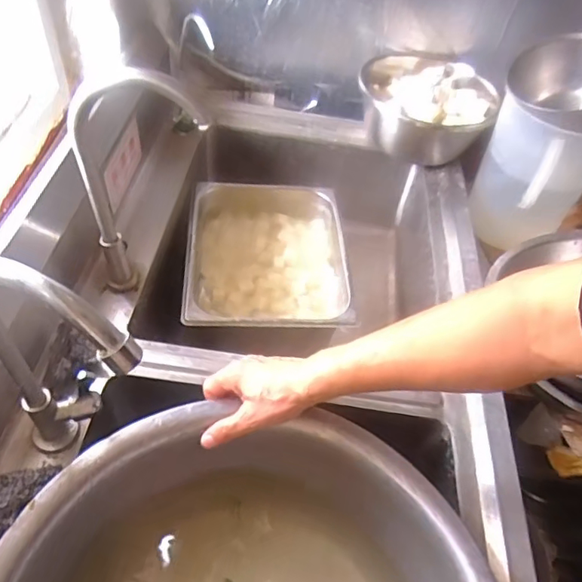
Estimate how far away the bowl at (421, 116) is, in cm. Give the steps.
Edges: (364, 104), (500, 104)
Real size ≈ 25.8 cm
Size in pixels = 500 − 364 = 136 px
Focal length ≈ 530 px
Distance from the camera = focal length × real size / size in pixels = 530 × 25.8 / 136 = 100.5 cm
